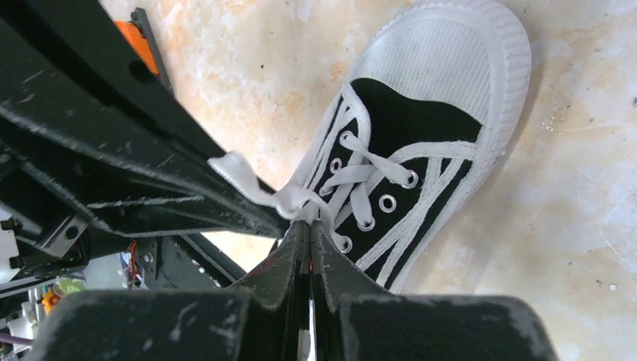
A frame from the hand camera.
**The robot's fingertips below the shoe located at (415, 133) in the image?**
Yes.

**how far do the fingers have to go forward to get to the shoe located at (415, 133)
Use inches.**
Estimated 1.3 inches.

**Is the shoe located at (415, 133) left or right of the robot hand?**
From what I can see, right.

